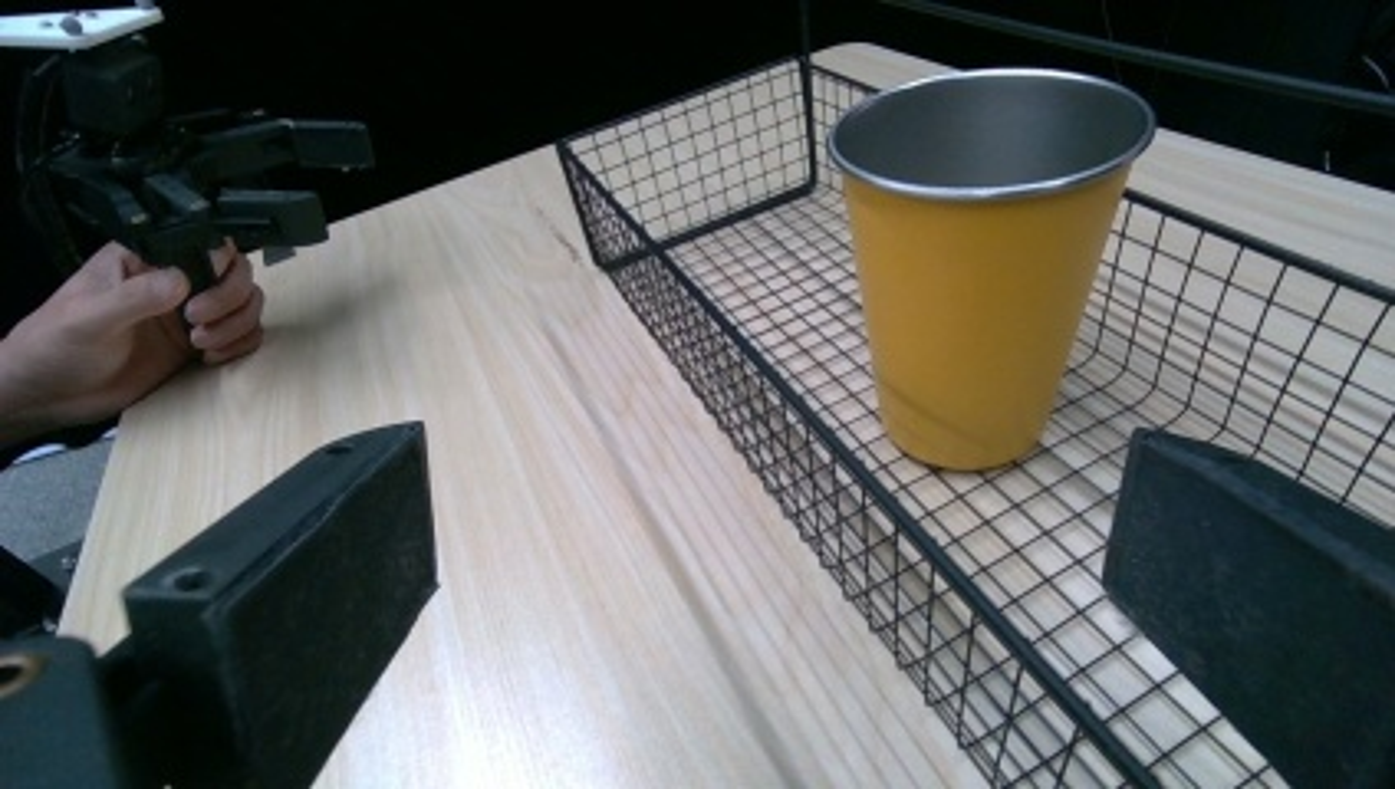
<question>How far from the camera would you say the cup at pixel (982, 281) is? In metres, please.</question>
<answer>The camera is 0.19 m from the cup at pixel (982, 281).</answer>
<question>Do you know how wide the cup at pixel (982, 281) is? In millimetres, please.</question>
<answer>I'd estimate 74 mm.</answer>
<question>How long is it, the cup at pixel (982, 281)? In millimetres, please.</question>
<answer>About 122 mm, I think.</answer>
